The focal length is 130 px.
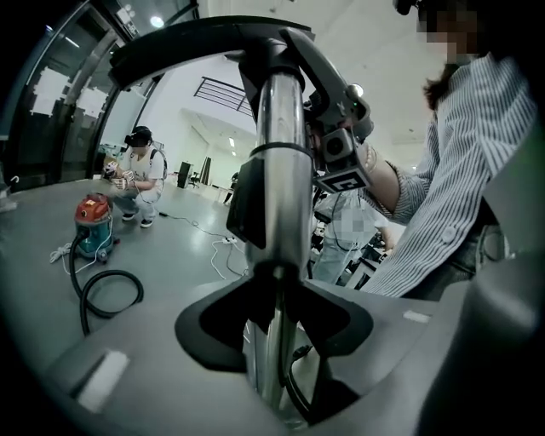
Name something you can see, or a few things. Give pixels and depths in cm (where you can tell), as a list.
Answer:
- red canister vacuum [93,224]
- black floor nozzle [204,43]
- chrome wand [278,204]: 8.7 cm

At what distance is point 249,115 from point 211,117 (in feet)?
3.972

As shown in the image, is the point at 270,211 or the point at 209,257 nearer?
the point at 270,211

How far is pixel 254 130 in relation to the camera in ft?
11.865

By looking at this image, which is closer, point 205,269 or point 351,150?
point 351,150

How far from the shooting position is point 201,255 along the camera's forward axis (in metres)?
1.277

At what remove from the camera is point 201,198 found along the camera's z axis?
3.474 m

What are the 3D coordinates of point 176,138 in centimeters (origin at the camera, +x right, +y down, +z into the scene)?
(-326.4, -266.3, 340.8)

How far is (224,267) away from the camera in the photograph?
1.272 metres

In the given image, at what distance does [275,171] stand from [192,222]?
2.212 m

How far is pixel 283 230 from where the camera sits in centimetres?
8.7

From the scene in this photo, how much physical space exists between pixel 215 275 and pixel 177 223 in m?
1.102

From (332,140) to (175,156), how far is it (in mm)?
5628

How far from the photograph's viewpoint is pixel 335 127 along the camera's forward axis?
135 mm

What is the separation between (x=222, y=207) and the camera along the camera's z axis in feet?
11.704

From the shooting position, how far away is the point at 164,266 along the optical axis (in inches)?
34.95

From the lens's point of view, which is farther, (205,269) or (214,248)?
(214,248)

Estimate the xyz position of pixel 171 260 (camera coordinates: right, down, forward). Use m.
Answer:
(-0.944, 0.420, 0.993)
